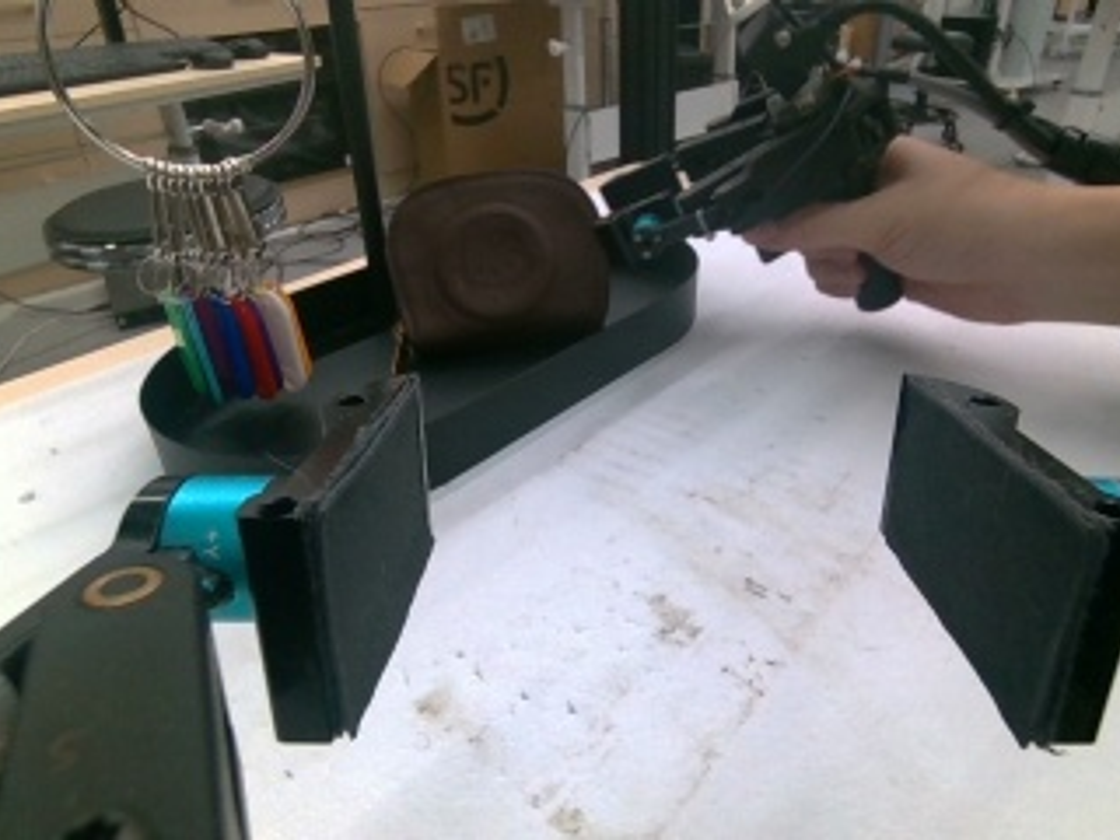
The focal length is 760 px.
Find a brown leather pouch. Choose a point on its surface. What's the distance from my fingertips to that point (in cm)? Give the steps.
Where the fingertips would meet: pixel (656, 470), depth: about 11.4 cm
Brown leather pouch: pixel (495, 253), depth: about 34.4 cm
Ahead = object depth - fingertip depth = 34.4 - 11.4 = 23.0 cm
Right of the fingertips: about -5.3 cm
Down from the fingertips: about -8.3 cm
Straight-line distance = sqrt(ahead^2 + right^2 + down^2) = sqrt(23.0^2 + (-5.3)^2 + (-8.3)^2) = 25.0 cm
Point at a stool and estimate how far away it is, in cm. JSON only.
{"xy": [99, 229], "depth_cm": 99.9}
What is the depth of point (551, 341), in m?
0.39
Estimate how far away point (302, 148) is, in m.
2.66
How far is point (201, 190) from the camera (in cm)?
29.1
